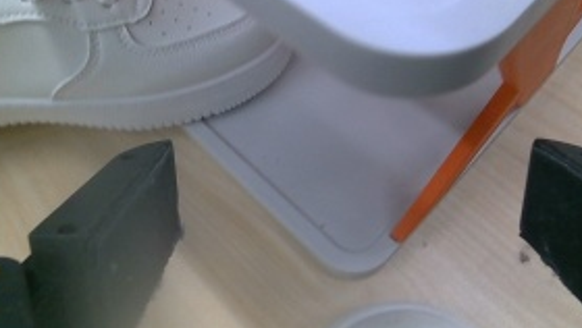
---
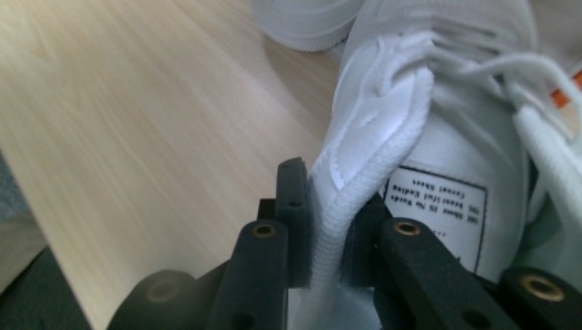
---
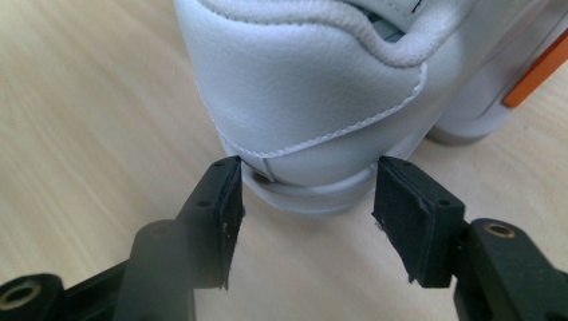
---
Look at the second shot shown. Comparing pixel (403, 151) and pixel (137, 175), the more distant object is pixel (137, 175).
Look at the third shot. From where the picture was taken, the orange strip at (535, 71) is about 5.3 inches away.
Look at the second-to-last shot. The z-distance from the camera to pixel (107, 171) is 8.7 inches.
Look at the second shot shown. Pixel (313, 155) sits 8.1 inches from the camera.
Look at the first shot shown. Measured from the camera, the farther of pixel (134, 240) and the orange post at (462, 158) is the orange post at (462, 158).
